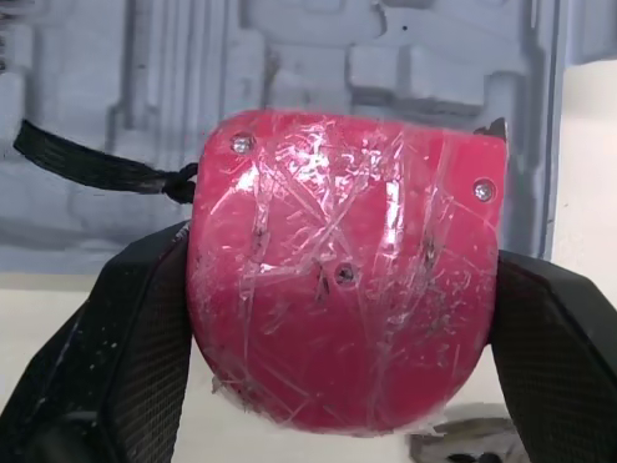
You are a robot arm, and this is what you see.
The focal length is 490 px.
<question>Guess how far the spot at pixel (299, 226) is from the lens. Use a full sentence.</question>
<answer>From the lens, the spot at pixel (299, 226) is about 84 mm away.</answer>
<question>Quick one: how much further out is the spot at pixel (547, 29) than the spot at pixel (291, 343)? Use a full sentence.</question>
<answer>The difference in camera distance, the spot at pixel (547, 29) minus the spot at pixel (291, 343), is 82 mm.</answer>
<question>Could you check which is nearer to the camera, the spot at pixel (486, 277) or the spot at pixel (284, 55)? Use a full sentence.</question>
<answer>Out of the spot at pixel (486, 277) and the spot at pixel (284, 55), closest to the camera is the spot at pixel (486, 277).</answer>
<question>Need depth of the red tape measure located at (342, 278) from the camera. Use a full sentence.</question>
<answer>From the lens, the red tape measure located at (342, 278) is about 83 mm away.</answer>
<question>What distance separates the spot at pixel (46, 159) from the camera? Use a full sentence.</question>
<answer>Along the camera's viewing axis, the spot at pixel (46, 159) is 116 mm out.</answer>
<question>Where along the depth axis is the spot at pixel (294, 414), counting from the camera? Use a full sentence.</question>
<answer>Measured from the camera, the spot at pixel (294, 414) is 86 mm away.</answer>
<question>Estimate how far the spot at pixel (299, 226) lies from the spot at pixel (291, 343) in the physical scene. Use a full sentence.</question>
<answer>A straight line from the spot at pixel (291, 343) to the spot at pixel (299, 226) would be 20 mm long.</answer>
